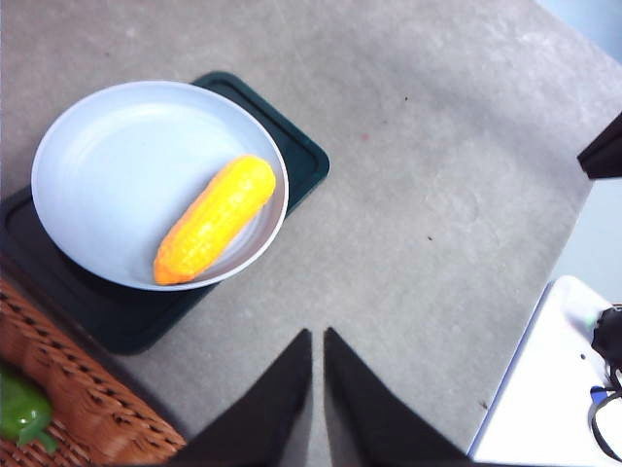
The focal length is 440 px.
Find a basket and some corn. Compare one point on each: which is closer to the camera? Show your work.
Basket: at (102, 425), depth: about 27.0 cm
Corn: at (240, 189), depth: about 36.0 cm
Comparison: 27.0 < 36.0
Closer to the camera: basket
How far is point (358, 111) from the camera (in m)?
0.51
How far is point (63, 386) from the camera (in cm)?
26.8
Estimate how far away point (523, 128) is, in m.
0.58
